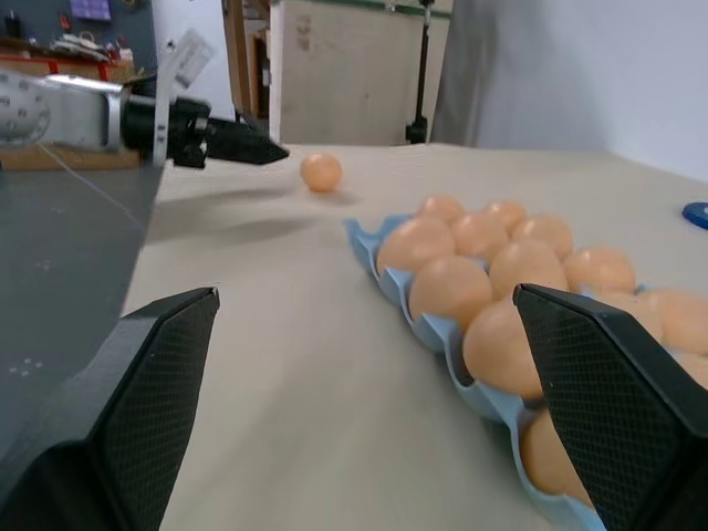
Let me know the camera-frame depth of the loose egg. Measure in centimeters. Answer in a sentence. Its depth is about 44 cm.
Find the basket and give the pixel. No basket in view, so I can't say.
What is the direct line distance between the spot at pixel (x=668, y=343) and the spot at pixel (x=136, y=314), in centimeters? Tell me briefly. About 22 cm, straight-line.
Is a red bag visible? no
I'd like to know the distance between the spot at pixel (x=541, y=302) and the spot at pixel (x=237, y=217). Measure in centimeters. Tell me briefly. 31 cm or so.
